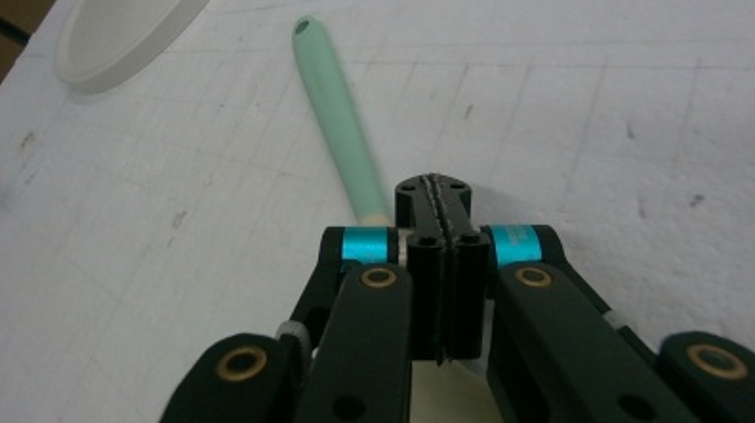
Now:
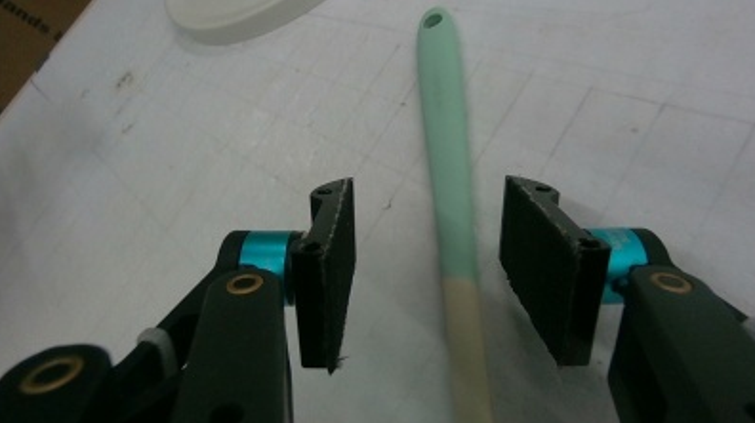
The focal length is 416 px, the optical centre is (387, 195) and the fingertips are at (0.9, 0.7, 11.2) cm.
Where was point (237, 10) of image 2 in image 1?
[108, 59]
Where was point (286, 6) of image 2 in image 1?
[145, 49]
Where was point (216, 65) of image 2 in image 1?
[98, 109]
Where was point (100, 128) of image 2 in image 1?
[7, 185]
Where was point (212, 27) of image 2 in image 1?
[92, 76]
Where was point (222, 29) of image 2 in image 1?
[100, 76]
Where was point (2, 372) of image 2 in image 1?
out of view
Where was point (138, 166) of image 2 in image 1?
[38, 207]
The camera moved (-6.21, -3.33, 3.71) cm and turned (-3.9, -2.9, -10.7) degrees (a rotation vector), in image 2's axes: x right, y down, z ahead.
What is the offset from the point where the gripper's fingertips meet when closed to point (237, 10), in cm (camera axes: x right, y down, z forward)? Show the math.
In image 1: (108, 59)
Lens distortion: small
Corrected for the turn = (108, 59) rotated by (3.9, 2.9, 10.7) degrees = (162, -16)
Parallax in x = 162 - 237 = -75 px
Pixels from centre = 162 - 387 = -225 px
Depth = (focal length · move right - pixels from centre · move ahead) / parallax = (416 · (-6.21) - (-225) · 3.71) / (-75) = (-2583.36 - (-834.75)) / (-75) = -1748.61 / (-75) = 23.3 cm
Right of the camera = (x - centre x) · depth / focal length = (237 - 387) · 23.3 / 416 = -8.4 cm
Down from the camera = (y - centre y) · depth / focal length = (10 - 195) · 23.3 / 416 = -10.4 cm
Offset = (right, down, depth) - fingertips = (-8.4, -10.4, 23.3) - (0.9, 0.7, 11.2) = (-9.3, -11.1, 12.1) cm
Would the fingertips close on that exact spot? no
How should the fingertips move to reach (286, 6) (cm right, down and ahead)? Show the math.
In image 1: (145, 49)
Lens distortion: small
Corrected for the turn = (145, 49) rotated by (3.9, 2.9, 10.7) degrees = (199, -20)
Parallax in x = 199 - 286 = -87 px
Pixels from centre = 199 - 387 = -188 px
Depth = (focal length · move right - pixels from centre · move ahead) / parallax = (416 · (-6.21) - (-188) · 3.71) / (-87) = (-2583.36 - (-697.48)) / (-87) = -1885.88 / (-87) = 21.7 cm
Right of the camera = (x - centre x) · depth / focal length = (286 - 387) · 21.7 / 416 = -5.3 cm
Down from the camera = (y - centre y) · depth / focal length = (6 - 195) · 21.7 / 416 = -9.9 cm
Offset = (right, down, depth) - fingertips = (-5.3, -9.9, 21.7) - (0.9, 0.7, 11.2) = (-6.2, -10.6, 10.5) cm
Would the fingertips close on that exact spot? no
